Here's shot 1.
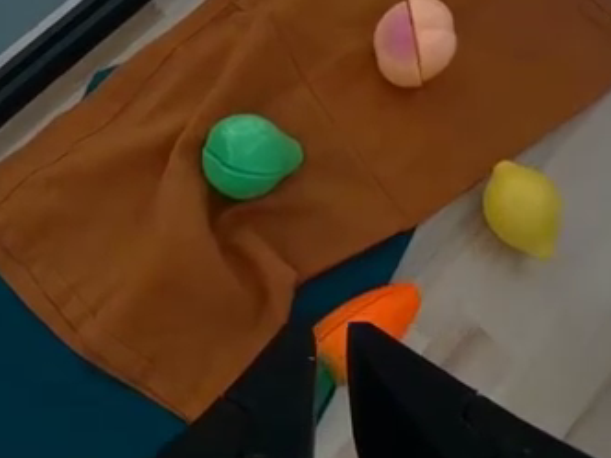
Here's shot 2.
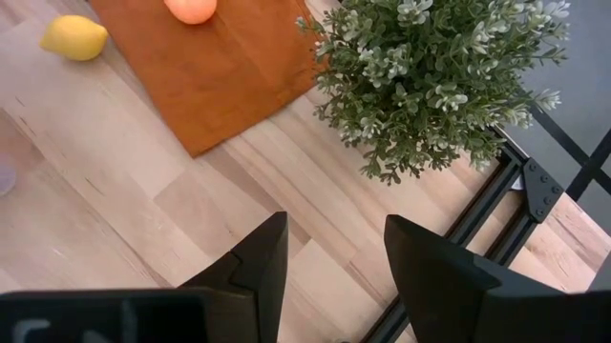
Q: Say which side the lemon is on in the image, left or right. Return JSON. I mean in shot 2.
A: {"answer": "left"}
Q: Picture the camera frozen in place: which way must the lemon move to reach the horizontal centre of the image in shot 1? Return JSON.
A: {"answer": "left"}
